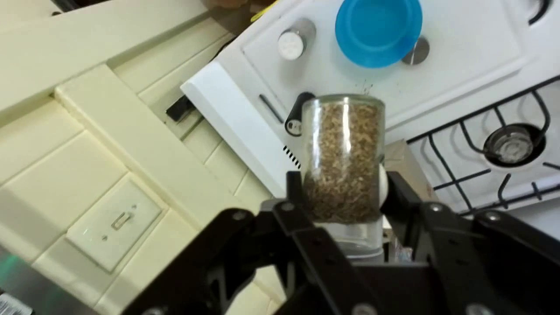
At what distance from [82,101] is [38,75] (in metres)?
0.058

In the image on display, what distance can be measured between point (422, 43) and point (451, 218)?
44.1 centimetres

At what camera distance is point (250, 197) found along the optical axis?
0.661 metres

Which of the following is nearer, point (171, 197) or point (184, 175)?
point (171, 197)

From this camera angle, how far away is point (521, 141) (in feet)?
1.944

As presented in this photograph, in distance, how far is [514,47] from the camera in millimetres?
468

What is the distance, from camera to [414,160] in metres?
0.630

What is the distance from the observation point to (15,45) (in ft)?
1.374

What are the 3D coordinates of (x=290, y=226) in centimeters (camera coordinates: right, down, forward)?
(0.3, 2.4, 11.1)

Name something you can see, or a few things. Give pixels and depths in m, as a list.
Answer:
- bowl (377, 56): 0.504 m
- jar (344, 150): 0.144 m

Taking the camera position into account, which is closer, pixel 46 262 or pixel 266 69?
pixel 46 262

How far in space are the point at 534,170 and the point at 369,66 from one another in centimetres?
40.3

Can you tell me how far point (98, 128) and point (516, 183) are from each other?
0.760 m

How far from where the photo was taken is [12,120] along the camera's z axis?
15.50 inches

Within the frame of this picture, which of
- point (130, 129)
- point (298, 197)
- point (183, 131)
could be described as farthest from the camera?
point (183, 131)

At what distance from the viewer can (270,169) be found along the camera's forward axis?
2.156 ft

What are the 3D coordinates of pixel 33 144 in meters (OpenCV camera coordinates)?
(-0.311, -0.017, 0.402)

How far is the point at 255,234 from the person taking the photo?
116 millimetres
